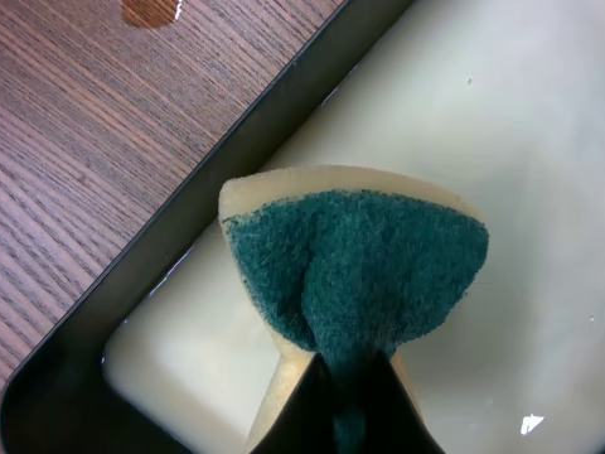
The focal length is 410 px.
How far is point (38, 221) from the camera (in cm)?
14.7
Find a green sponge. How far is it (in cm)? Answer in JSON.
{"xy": [361, 256], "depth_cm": 8.4}
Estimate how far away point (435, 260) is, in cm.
9.1
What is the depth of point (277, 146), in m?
0.139
